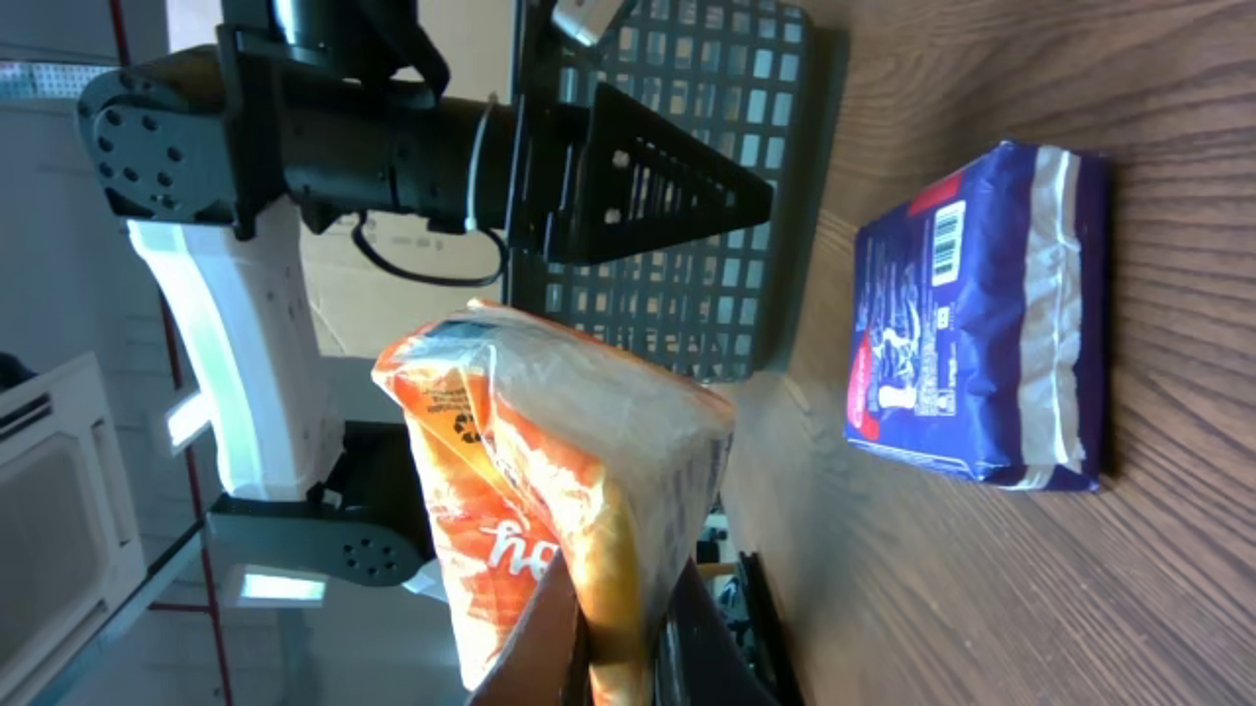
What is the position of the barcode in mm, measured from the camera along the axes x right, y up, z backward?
(133, 52, -258)
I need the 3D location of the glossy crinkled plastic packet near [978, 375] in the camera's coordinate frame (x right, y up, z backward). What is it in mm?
(132, -9, -236)
